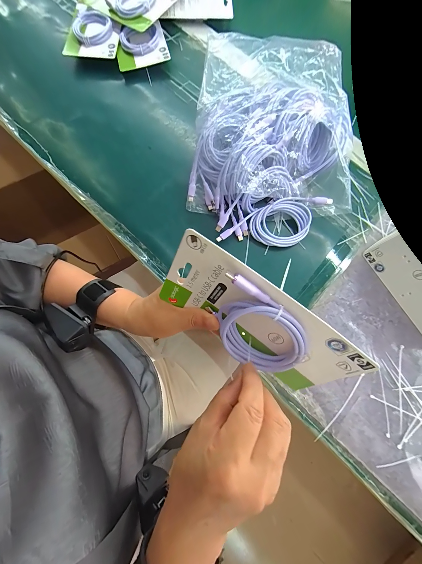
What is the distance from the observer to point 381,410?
31.0cm

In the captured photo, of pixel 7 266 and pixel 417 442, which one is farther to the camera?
pixel 417 442

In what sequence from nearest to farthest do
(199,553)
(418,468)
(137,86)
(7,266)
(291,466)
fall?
(199,553), (7,266), (418,468), (137,86), (291,466)

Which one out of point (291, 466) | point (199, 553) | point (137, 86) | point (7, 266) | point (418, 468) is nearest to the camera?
point (199, 553)

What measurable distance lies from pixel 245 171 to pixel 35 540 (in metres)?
0.403

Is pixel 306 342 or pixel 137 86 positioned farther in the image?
pixel 137 86

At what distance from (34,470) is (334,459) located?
3.747 ft

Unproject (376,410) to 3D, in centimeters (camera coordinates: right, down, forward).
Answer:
(23.3, 18.1, 31.0)

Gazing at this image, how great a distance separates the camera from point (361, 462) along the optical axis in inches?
11.63

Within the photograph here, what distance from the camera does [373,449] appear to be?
30.1 centimetres

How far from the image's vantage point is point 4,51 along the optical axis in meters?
0.623

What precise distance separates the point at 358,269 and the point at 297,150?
209 millimetres

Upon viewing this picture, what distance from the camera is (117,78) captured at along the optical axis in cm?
43.8

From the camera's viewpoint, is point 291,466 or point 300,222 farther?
point 291,466

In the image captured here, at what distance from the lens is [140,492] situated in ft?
0.726

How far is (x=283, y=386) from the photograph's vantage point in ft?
1.037

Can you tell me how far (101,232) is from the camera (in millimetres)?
800

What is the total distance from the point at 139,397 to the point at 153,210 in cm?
31.0

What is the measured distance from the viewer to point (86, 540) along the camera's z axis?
0.154m

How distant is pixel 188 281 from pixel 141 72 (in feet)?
1.546

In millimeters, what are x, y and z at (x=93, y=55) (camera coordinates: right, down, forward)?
(-229, -438, 427)

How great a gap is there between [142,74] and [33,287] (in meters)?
0.447

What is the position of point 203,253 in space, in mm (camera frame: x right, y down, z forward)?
(-6, -23, 178)
